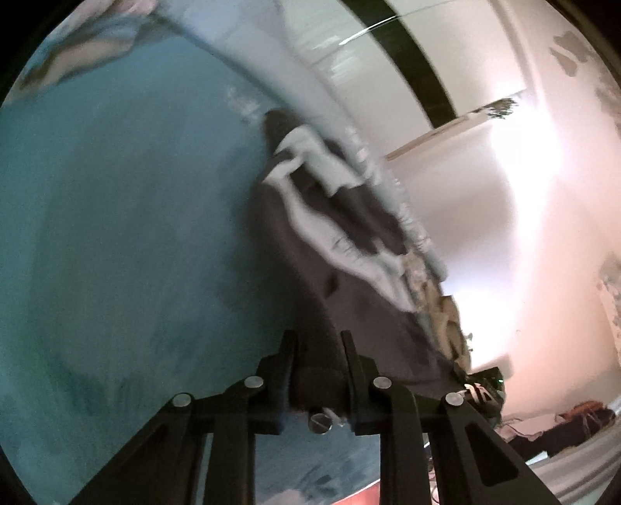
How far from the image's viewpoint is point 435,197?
8.775 ft

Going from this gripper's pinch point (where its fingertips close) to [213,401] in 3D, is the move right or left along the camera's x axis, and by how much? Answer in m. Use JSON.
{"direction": "left", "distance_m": 0.035}

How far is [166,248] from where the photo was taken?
142 mm

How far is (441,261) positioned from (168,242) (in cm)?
120.3

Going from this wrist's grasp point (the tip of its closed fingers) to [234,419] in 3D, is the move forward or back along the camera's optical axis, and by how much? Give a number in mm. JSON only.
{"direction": "back", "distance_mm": 70}

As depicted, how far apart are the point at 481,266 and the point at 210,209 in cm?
251.9

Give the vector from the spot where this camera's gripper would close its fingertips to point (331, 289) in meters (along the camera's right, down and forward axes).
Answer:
(0.020, -0.017, 0.129)

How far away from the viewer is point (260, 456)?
12.9 centimetres

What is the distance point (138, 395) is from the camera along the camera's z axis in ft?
0.30

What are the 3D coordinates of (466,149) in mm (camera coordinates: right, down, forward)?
(2161, -1743, 2527)

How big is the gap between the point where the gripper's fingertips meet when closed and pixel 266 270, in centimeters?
10.3

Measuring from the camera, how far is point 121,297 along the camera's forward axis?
0.10 metres

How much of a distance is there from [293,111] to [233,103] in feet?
0.73

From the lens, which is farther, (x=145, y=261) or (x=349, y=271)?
(x=349, y=271)

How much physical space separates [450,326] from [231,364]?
0.77 m

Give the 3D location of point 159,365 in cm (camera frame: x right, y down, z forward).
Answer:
(-8.9, 5.3, 10.9)

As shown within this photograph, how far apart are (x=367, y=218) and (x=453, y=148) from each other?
3.46m

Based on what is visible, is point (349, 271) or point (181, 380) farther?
point (349, 271)

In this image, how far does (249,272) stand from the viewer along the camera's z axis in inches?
7.83

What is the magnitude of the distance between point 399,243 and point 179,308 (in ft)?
1.46

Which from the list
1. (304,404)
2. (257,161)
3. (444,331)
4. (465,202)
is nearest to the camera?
(304,404)

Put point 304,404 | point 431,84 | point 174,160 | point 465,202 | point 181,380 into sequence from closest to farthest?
point 304,404 < point 181,380 < point 174,160 < point 431,84 < point 465,202

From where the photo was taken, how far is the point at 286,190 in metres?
0.26

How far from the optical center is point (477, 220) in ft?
7.08

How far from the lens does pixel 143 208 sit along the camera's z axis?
0.444 ft

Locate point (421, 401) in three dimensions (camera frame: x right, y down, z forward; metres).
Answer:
(0.040, 0.047, 0.073)

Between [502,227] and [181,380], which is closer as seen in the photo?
[181,380]
